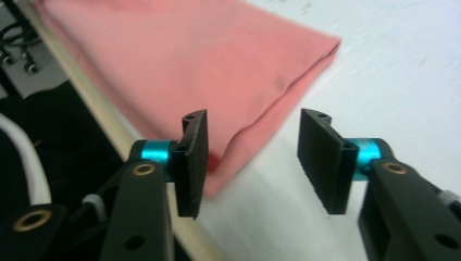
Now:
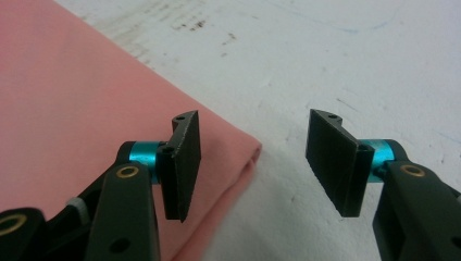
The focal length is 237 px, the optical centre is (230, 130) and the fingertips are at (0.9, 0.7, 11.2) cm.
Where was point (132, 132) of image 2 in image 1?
[270, 25]
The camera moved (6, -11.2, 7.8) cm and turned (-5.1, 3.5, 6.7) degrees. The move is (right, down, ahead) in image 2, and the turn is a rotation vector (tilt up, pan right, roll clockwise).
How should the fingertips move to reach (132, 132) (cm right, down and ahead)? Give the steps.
In image 1: (270, 25)
Lens distortion: small
Without the rotation = (270, 25) rotated by (5.1, -3.5, -6.7) degrees = (243, -4)
Disparity in y = -4 - 132 = -136 px
Pixels from centre = -4 - 130 = -134 px
Depth = (focal length · move down - pixels from centre · move ahead) / disparity = (237 · (-11.2) - (-134) · 7.8) / (-136) = (-2654.4 - (-1045.2)) / (-136) = -1609.2 / (-136) = 11.8 cm
Right of the camera = (x - centre x) · depth / focal length = (132 - 230) · 11.8 / 237 = -4.9 cm
Down from the camera = (y - centre y) · depth / focal length = (132 - 130) · 11.8 / 237 = 0.1 cm
Offset = (right, down, depth) - fingertips = (-4.9, 0.1, 11.8) - (0.9, 0.7, 11.2) = (-5.8, -0.6, 0.6) cm
Between the fingers? no
